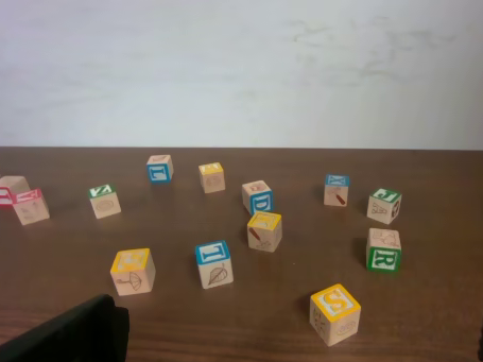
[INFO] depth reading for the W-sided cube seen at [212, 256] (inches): 12.6
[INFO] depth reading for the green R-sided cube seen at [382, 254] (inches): 13.2
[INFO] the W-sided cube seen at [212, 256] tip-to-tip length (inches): 1.6
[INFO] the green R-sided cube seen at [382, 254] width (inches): 1.3
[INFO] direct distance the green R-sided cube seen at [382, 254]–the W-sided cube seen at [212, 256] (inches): 6.4
